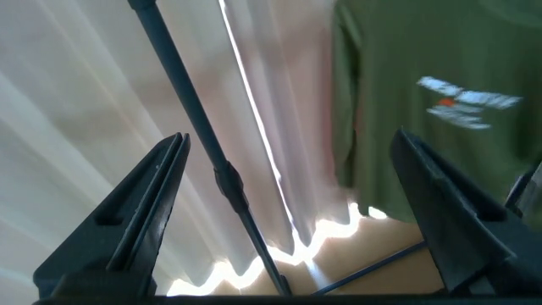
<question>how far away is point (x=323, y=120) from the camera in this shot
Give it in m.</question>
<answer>That's 0.647 metres.</answer>
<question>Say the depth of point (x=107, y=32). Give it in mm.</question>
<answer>About 410 millimetres from the camera.</answer>
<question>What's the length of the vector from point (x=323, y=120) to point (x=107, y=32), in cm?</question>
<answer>Looks like 45.1 centimetres.</answer>
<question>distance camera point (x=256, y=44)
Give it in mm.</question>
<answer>Point (x=256, y=44) sits about 489 millimetres away.</answer>
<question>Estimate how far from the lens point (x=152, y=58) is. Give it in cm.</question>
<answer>Somewhere near 45.4 centimetres.</answer>
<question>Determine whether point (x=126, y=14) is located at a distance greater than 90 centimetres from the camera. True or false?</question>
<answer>False</answer>
